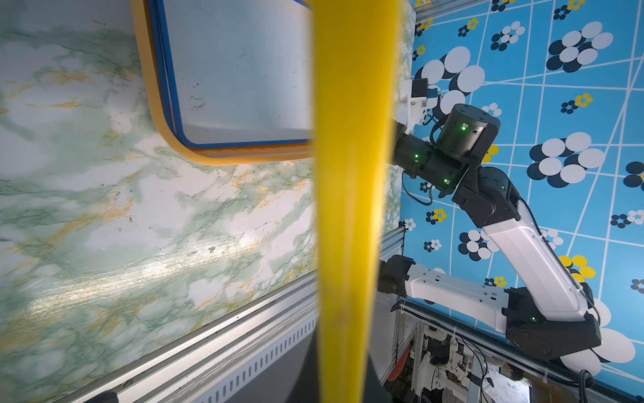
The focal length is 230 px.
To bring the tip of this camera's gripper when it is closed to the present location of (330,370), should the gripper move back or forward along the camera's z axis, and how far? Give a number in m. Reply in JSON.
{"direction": "back", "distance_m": 0.036}

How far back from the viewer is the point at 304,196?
17.96 inches

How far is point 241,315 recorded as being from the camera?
37.1 cm

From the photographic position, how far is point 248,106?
0.321 metres

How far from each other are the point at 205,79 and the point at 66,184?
166mm

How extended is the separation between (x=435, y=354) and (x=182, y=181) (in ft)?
5.014

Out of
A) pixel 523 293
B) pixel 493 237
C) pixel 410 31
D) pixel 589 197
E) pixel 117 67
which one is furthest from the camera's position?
pixel 410 31

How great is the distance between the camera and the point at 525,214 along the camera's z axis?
1.152 feet

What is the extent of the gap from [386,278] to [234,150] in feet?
1.446

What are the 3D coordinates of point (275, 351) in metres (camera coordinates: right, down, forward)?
(-0.110, 0.294, 0.435)

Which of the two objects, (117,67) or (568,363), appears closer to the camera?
(117,67)

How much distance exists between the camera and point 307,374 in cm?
6.1

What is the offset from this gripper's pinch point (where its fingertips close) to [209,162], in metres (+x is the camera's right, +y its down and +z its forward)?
(-0.145, -0.081, 0.171)

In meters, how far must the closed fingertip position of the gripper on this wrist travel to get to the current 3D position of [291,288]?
0.394

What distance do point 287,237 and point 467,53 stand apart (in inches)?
30.71

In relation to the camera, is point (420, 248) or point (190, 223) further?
point (420, 248)

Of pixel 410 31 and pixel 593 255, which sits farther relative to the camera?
pixel 410 31

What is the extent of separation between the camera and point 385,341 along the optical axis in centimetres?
87.3

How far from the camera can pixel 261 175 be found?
37.2 centimetres

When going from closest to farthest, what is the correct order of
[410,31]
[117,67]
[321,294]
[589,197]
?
[321,294] < [117,67] < [589,197] < [410,31]

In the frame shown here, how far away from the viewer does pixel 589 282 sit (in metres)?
0.594

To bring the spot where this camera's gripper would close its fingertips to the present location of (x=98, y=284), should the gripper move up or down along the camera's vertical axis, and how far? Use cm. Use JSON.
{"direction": "down", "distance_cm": 4.2}

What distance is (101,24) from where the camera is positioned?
21.5 cm

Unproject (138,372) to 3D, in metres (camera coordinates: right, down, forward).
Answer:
(-0.231, 0.203, 0.268)

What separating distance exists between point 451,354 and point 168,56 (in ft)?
5.201

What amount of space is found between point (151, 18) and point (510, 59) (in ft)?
2.805

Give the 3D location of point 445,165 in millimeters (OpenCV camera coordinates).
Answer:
(179, -36, 361)
